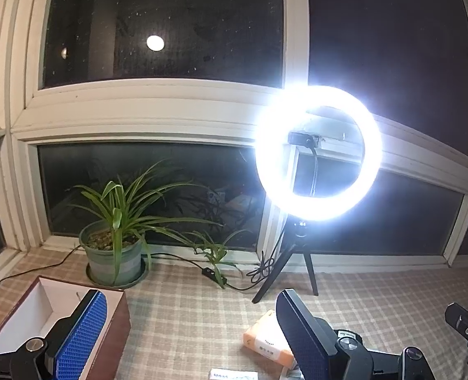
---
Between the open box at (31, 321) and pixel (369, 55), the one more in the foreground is the open box at (31, 321).
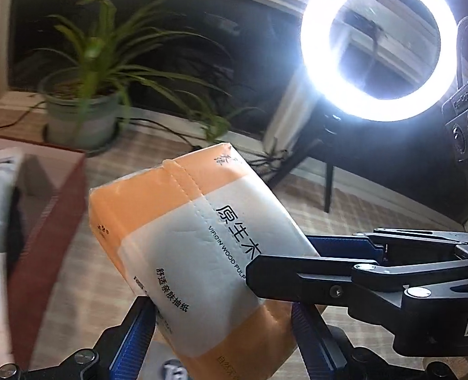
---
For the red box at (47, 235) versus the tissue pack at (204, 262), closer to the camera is the tissue pack.
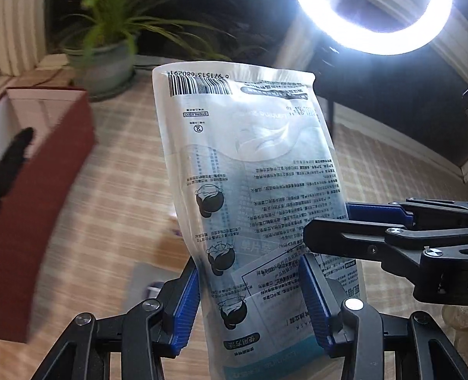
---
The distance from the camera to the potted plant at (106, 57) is 32.2 centimeters.
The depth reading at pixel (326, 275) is 12.6 centimeters.
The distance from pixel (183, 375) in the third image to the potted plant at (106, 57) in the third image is 46.9 centimeters.
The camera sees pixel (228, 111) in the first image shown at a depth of 52.6 centimeters.
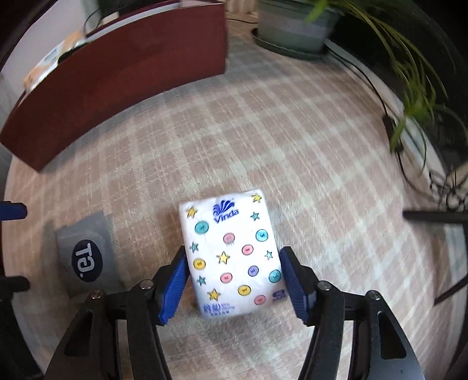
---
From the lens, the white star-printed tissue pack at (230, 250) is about 9.9 centimeters away.
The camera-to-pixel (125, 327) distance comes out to 10.2 centimeters.
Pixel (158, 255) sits 12.4 centimeters from the camera.
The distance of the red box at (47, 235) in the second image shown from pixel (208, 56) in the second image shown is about 42.7 centimeters.
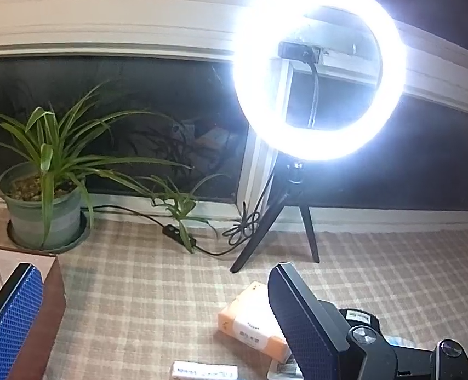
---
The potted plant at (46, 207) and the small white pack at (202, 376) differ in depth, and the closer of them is the small white pack.
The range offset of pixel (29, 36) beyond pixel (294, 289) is 33.2 centimeters.
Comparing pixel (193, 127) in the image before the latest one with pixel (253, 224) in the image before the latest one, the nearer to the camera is pixel (253, 224) in the image before the latest one.
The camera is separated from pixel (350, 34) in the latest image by 51.8 centimeters.
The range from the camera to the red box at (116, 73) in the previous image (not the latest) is 12.0 centimeters.
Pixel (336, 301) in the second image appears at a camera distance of 9.1 centimeters.
